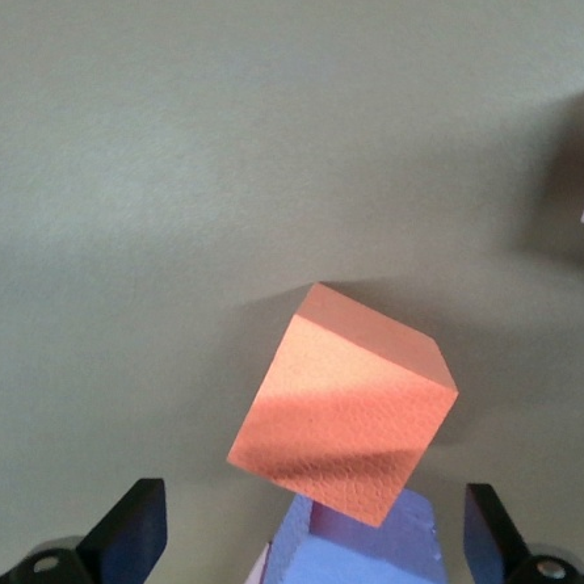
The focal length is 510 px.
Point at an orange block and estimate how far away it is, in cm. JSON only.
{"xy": [357, 394], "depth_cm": 16.7}
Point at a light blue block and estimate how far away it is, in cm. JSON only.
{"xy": [339, 571], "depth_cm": 19.0}
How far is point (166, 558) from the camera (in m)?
0.26
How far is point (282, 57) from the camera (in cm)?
19.8
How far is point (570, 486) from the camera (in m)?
0.24
